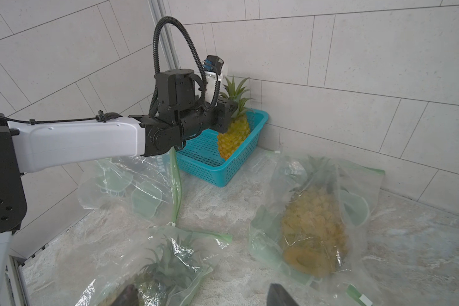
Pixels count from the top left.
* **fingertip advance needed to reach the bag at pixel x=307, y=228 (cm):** 21.5
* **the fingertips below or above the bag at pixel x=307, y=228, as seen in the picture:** below
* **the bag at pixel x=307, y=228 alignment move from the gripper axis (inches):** right by 6.8; down by 5.8
